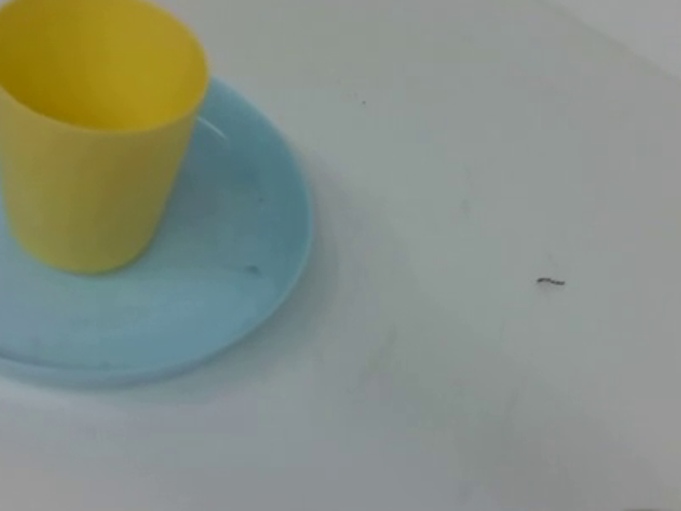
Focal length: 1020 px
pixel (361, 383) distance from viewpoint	40.7 centimeters
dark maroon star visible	nope
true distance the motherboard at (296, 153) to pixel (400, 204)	not in this picture
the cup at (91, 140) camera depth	33.5 centimeters
